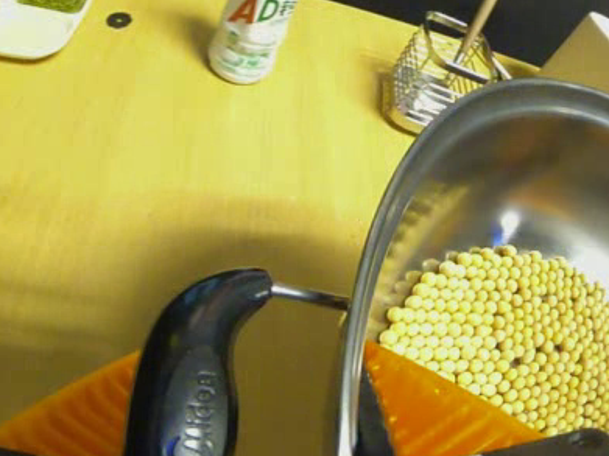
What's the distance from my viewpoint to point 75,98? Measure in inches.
14.9 in.
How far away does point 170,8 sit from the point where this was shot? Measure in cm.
49.1 cm.
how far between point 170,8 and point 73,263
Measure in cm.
35.7 cm.
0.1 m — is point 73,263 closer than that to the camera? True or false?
False.
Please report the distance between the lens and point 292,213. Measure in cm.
40.5 cm.
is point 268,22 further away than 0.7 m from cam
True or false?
False.
